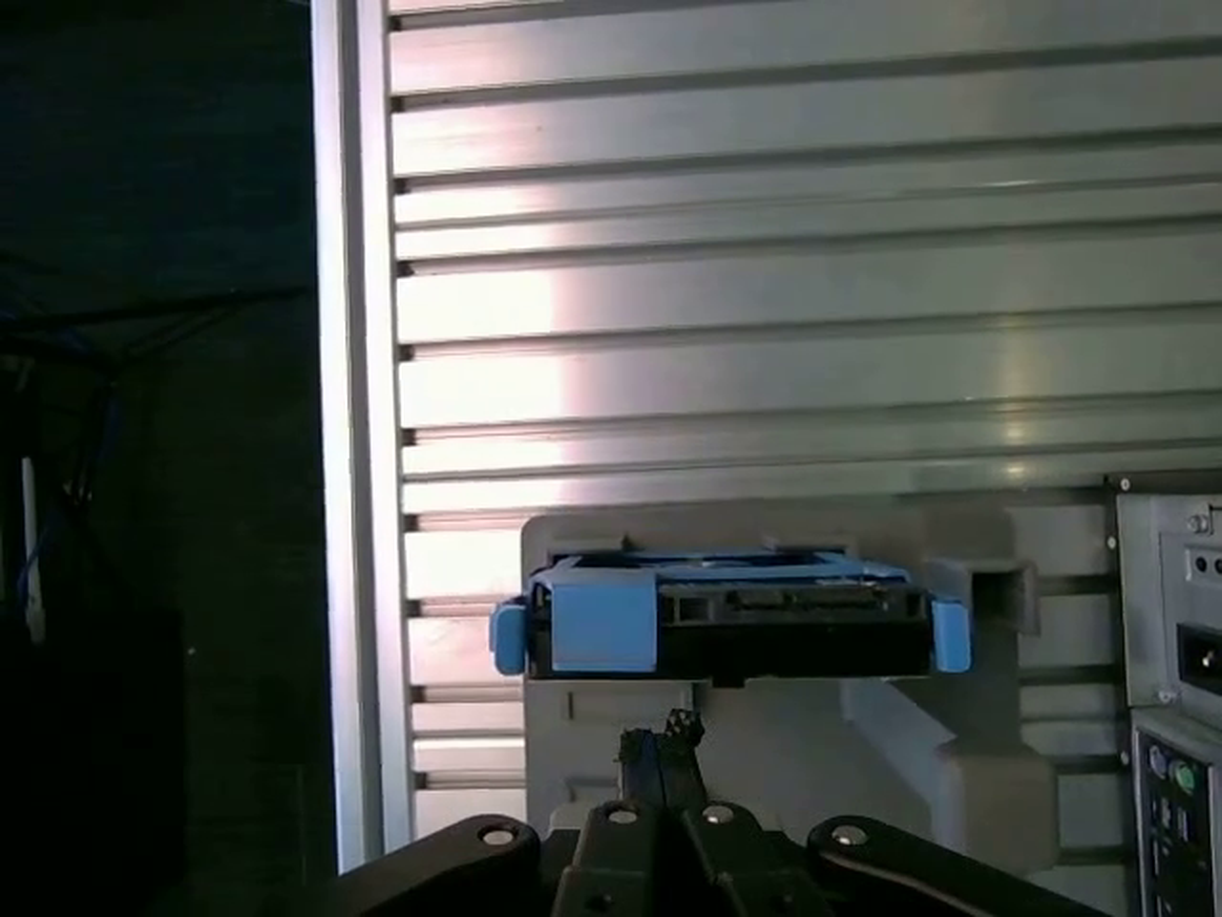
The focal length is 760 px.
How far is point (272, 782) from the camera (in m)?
1.130
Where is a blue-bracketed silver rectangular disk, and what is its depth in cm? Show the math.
Location: (720, 602)
Opposite edges: (491, 616), (969, 620)
Size in the image = √((969 − 491)² + (620 − 616)²) = 478 px
Actual size ≈ 11.3 cm
Distance = focal length × actual size ÷ size in the image = 760 × 11.3 ÷ 478 = 18.0 cm
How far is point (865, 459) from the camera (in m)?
0.341
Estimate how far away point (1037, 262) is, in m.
0.338
